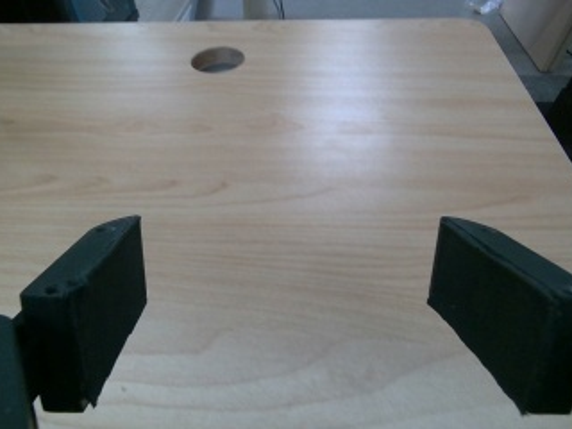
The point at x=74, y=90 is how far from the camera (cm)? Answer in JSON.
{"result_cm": 32.3}

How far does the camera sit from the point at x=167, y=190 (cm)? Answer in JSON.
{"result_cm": 24.2}

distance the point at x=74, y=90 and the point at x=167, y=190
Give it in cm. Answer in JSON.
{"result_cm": 16.4}

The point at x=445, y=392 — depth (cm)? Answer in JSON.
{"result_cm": 16.5}

